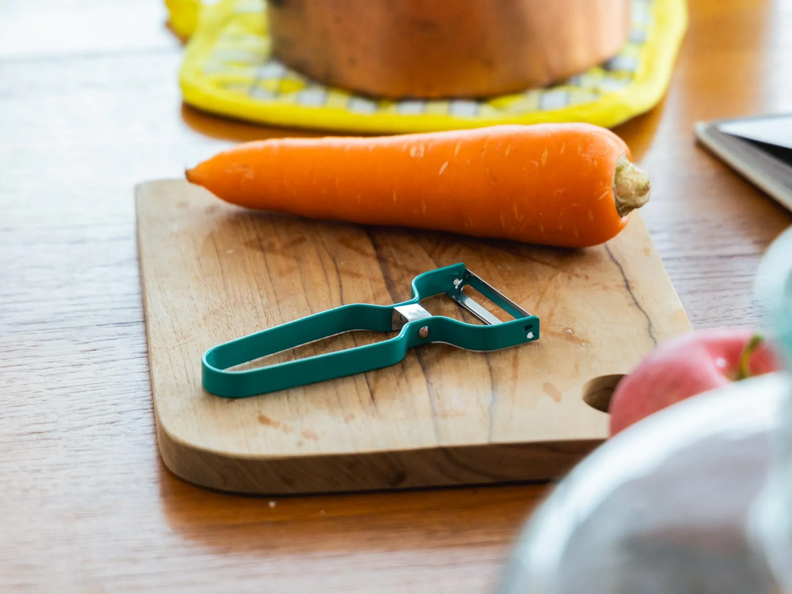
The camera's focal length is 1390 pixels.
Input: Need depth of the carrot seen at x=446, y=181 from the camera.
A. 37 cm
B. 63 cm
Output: B
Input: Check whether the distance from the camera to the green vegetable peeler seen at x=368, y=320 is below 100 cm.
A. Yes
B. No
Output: A
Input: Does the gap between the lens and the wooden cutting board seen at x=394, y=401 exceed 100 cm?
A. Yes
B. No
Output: B
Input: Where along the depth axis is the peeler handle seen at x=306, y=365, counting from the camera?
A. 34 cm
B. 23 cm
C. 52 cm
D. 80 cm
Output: C
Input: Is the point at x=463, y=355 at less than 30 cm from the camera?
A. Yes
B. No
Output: B
